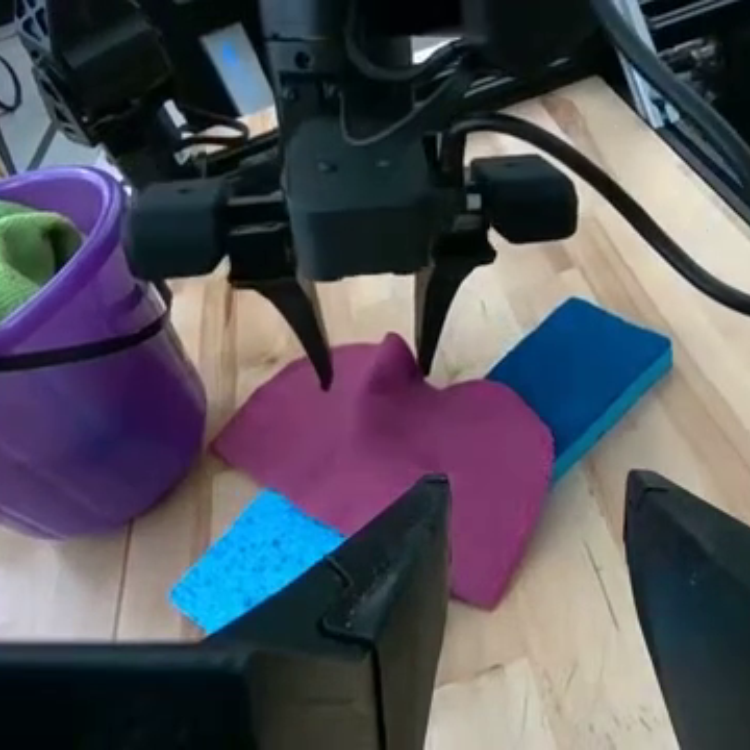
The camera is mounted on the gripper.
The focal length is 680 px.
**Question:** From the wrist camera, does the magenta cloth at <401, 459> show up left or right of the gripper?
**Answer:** Left.

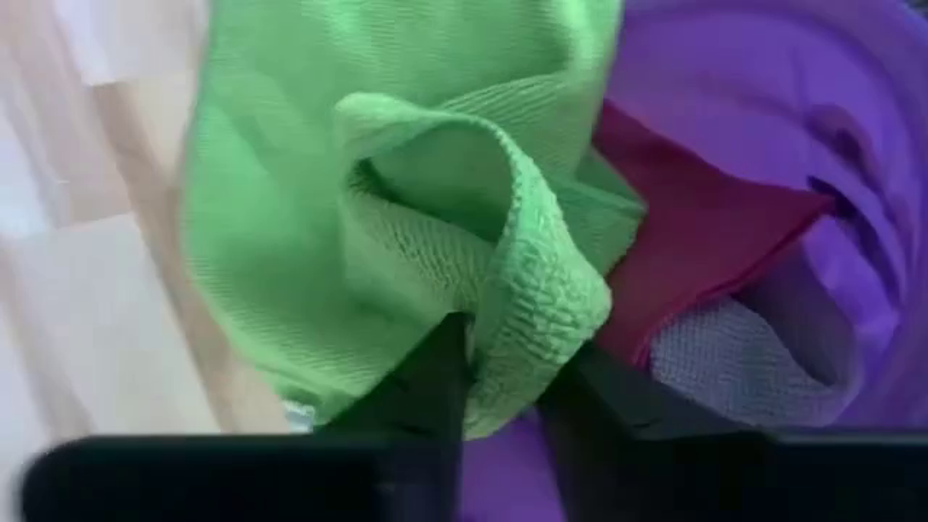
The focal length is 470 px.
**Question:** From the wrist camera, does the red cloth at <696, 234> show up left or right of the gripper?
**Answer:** Right.

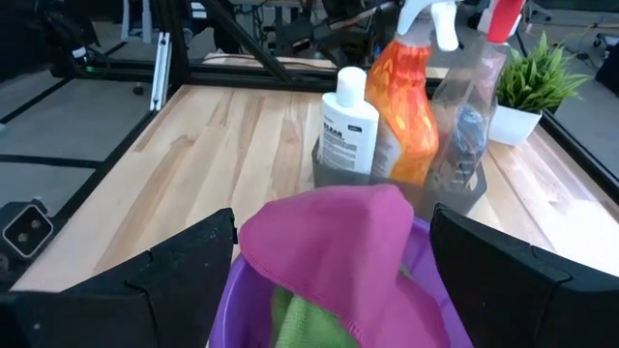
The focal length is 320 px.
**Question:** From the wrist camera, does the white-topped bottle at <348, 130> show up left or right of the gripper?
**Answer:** Right.

